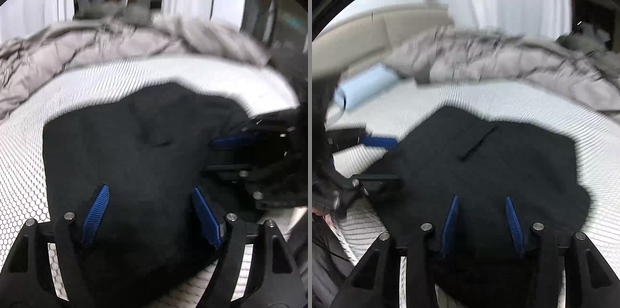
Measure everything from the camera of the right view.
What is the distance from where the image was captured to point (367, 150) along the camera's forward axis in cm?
30.0

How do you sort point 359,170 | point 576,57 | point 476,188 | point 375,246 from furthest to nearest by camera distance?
point 576,57 → point 359,170 → point 476,188 → point 375,246

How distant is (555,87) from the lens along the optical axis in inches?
16.20

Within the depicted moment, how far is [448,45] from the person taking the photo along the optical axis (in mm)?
623

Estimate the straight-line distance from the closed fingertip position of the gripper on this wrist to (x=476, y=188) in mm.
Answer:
43

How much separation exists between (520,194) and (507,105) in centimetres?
28.1

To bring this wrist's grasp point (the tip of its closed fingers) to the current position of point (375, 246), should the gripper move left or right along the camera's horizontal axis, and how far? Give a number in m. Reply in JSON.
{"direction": "left", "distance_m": 0.066}

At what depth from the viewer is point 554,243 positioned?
0.054m

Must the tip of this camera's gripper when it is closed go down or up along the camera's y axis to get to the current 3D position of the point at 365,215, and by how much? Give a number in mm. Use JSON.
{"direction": "down", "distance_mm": 49}

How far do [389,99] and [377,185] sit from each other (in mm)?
513

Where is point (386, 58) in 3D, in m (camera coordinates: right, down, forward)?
(-0.485, -0.565, 0.635)

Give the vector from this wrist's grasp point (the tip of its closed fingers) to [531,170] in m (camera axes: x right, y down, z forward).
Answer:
(0.072, -0.020, 0.052)

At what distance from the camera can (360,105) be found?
57.0cm

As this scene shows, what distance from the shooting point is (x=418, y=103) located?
447 millimetres

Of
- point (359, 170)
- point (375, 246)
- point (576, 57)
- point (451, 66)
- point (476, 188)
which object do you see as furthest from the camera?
point (451, 66)

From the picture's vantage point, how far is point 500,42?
0.581 metres

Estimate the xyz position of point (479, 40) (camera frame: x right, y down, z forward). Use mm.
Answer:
(55, -616, 618)

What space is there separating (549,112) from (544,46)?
0.377m

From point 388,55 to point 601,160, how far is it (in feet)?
3.402

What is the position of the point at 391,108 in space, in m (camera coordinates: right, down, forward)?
(-0.271, -0.163, 0.461)

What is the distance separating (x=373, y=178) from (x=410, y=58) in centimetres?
76.3

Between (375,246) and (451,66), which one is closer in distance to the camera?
(375,246)

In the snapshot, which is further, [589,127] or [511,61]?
[511,61]

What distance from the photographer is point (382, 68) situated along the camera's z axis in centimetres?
65.0

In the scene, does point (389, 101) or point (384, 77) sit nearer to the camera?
point (389, 101)

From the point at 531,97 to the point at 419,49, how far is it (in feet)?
2.255

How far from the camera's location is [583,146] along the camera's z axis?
228 mm
